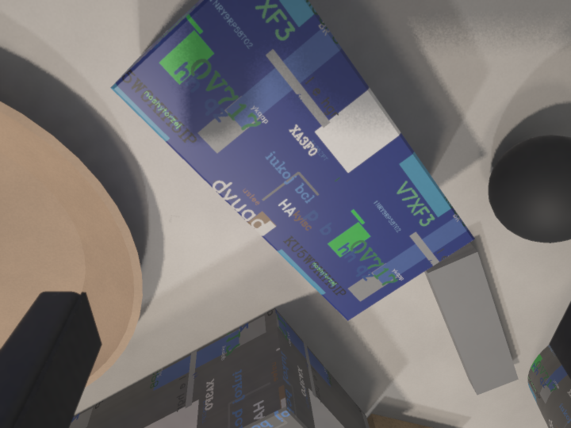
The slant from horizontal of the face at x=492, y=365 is 0°.
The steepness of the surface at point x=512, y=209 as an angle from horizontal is 64°.
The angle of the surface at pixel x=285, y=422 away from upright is 90°.
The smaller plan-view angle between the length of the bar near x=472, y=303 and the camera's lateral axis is 64°.
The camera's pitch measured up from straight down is 30°.
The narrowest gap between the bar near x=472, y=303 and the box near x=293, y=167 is 3.1 centimeters.
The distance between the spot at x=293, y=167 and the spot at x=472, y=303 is 12.6 centimeters.
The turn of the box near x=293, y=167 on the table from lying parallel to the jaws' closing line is 51°.
